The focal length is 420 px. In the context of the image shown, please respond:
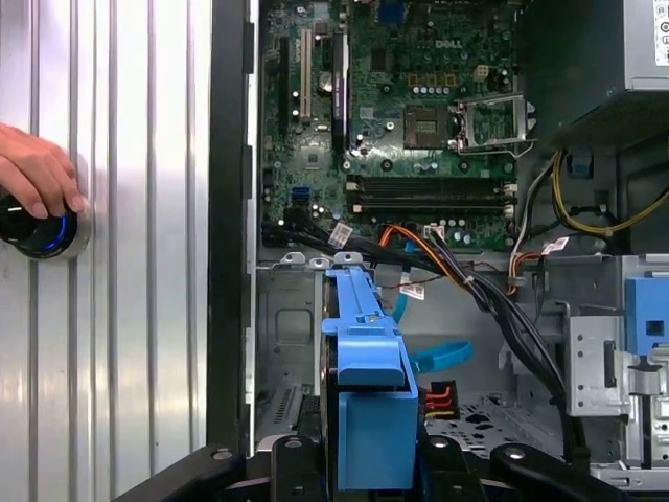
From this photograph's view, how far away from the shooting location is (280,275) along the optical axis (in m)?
0.410

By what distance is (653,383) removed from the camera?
0.808 feet

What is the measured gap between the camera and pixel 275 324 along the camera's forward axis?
0.409 metres

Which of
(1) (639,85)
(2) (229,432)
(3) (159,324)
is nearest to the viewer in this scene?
(2) (229,432)

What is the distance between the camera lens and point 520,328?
31.3 cm

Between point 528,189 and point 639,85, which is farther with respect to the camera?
point 528,189

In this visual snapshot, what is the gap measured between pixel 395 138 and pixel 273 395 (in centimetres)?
27.1

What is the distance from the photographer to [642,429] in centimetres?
24.9

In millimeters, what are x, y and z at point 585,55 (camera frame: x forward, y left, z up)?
(302, -187, 147)

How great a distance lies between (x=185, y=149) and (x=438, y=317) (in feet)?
1.009

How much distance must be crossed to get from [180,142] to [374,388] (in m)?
0.384

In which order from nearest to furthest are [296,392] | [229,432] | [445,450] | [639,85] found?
[445,450] < [229,432] < [639,85] < [296,392]

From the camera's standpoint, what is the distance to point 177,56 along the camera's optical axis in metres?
0.425

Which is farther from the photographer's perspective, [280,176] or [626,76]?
[280,176]

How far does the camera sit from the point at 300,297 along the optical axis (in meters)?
0.410

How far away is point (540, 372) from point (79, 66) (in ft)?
1.677

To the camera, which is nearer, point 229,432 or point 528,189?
point 229,432

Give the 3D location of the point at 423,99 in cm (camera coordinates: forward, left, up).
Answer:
(40.4, -9.0, 15.2)

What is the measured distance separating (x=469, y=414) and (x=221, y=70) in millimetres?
339

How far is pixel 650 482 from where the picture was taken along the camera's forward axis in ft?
0.800

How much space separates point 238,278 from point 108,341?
253 millimetres

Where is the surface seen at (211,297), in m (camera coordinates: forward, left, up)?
(0.239, 0.069, -0.024)

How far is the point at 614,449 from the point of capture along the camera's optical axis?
0.257 m
